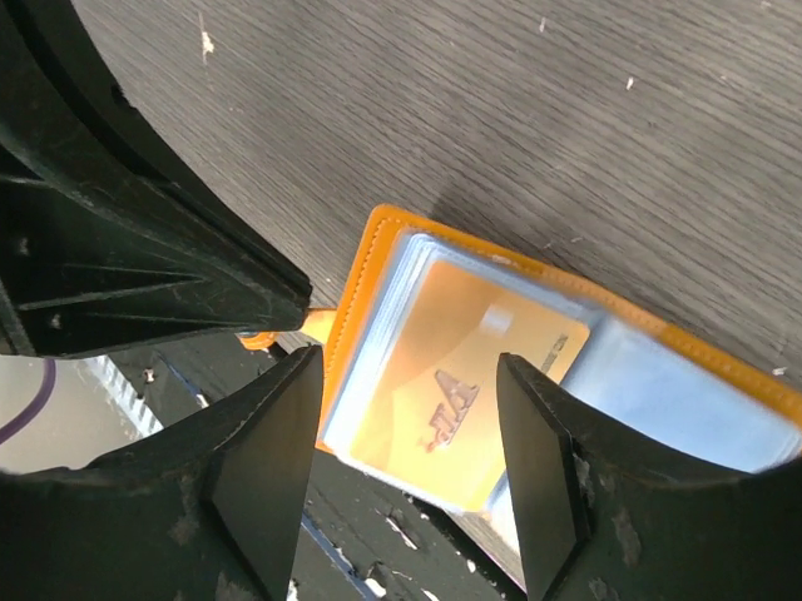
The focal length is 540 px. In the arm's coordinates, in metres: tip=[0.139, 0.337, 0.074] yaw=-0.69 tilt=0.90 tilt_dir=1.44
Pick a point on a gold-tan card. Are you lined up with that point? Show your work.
Gold-tan card: at (470, 363)
Where the gripper would land, going straight down: (458, 342)
Gap right in the picture ≈ 0.002 m
Gap up in the picture ≈ -0.007 m
Picture right, in the arm's axes = (cos(yaw), sin(yaw)) = (cos(-0.69), sin(-0.69)) = (0.771, -0.637)
Picture up, in the arm's axes = (-sin(yaw), cos(yaw)) = (0.637, 0.771)
Move = gap right × picture right + gap up × picture up = 0.002 × (0.771, -0.637) + (-0.007) × (0.637, 0.771) = (-0.003, -0.007) m
Target = tip + move = (0.139, 0.337) + (-0.003, -0.007) = (0.136, 0.330) m
Distance to move = √((-0.003)² + (-0.007)²) = 0.008 m
Lined up (within 0.02 m)? 0.008 < 0.02, so yes
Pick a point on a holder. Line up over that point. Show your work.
Holder: at (364, 268)
Where the gripper would land, going straight down: (458, 342)
Gap right in the picture ≈ -0.028 m
Gap up in the picture ≈ 0.023 m
Picture right, in the arm's axes = (cos(yaw), sin(yaw)) = (cos(-0.69), sin(-0.69)) = (0.771, -0.637)
Picture up, in the arm's axes = (-sin(yaw), cos(yaw)) = (0.637, 0.771)
Move = gap right × picture right + gap up × picture up = -0.028 × (0.771, -0.637) + 0.023 × (0.637, 0.771) = (-0.007, 0.036) m
Target = tip + move = (0.139, 0.337) + (-0.007, 0.036) = (0.132, 0.373) m
Distance to move = √((-0.007)² + 0.036²) = 0.037 m
Lined up already (within 0.02 m)? 0.037 ≥ 0.02, so no
